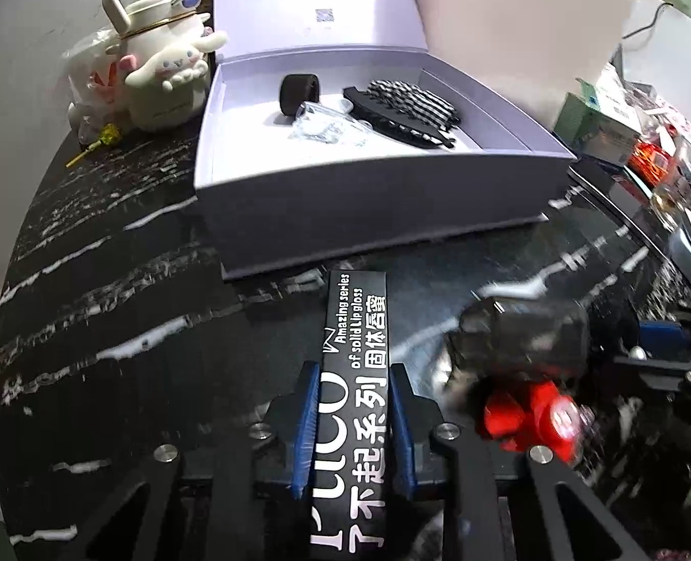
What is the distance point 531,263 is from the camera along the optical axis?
0.17m

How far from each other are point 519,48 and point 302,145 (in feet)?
0.84

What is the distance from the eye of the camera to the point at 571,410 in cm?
9.2

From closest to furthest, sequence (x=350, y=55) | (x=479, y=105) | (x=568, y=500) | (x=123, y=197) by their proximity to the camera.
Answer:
1. (x=568, y=500)
2. (x=123, y=197)
3. (x=479, y=105)
4. (x=350, y=55)

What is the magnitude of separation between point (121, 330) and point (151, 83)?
0.705 ft

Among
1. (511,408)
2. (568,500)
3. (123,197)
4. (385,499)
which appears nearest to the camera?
(568,500)

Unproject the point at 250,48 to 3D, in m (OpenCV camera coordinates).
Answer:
(-0.092, -0.225, 0.233)

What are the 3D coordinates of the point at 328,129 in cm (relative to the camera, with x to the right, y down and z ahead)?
(-1.4, -12.4, 23.6)

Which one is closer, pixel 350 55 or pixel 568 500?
pixel 568 500

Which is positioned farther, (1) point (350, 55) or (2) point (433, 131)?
(1) point (350, 55)

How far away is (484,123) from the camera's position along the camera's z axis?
231 millimetres

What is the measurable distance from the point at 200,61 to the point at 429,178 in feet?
0.78

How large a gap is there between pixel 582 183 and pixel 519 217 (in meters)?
0.14

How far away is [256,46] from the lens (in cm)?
23.3

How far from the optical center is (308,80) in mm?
224

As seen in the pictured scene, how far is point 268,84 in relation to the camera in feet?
0.87

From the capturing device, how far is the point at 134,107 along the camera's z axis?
221 millimetres

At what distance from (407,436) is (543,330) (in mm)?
62

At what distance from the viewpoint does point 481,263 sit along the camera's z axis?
0.557 ft

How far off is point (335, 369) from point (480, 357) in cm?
5.3

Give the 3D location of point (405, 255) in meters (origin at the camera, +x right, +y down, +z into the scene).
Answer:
(0.033, -0.014, 0.171)

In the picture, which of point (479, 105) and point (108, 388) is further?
point (479, 105)

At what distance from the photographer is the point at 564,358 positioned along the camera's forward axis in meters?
0.09
